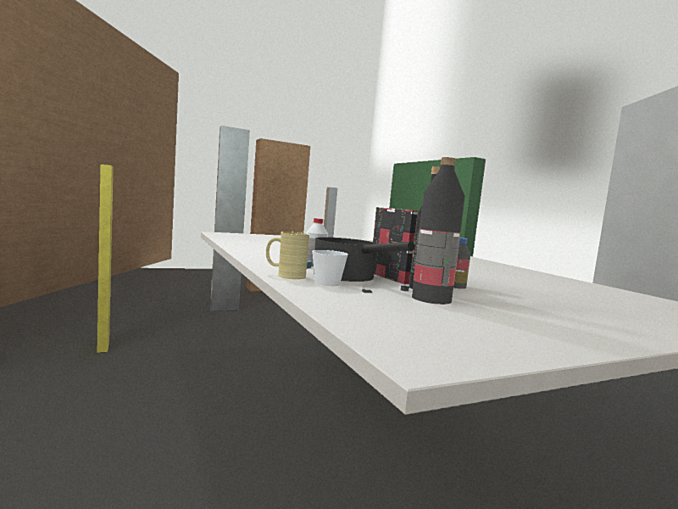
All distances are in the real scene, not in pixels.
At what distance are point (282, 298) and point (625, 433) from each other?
2.10 meters

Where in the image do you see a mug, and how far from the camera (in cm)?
(291, 254), 101.1 cm

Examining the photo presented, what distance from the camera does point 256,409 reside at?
6.436ft

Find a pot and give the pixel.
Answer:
(359, 254)

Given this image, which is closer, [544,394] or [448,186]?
[448,186]

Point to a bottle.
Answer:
[439,237]

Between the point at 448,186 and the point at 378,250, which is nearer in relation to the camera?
the point at 448,186

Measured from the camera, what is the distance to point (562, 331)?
762mm

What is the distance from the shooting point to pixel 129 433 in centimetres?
167.9

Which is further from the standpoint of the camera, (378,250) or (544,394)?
(544,394)

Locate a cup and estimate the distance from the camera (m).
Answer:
(328, 266), 0.963 m

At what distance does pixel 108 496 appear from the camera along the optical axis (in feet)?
4.38

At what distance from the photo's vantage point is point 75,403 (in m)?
1.87

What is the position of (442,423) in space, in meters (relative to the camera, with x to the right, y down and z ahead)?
(0.494, 0.805, 1.985)

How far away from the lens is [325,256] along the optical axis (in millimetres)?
957

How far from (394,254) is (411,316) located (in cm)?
37.1

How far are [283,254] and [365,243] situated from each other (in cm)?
27.2

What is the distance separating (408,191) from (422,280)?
183.7cm

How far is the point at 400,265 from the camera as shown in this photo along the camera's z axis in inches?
43.21

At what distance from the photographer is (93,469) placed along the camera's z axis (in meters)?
1.45

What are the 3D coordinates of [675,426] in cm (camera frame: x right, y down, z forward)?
(175.2, 89.5, 217.4)
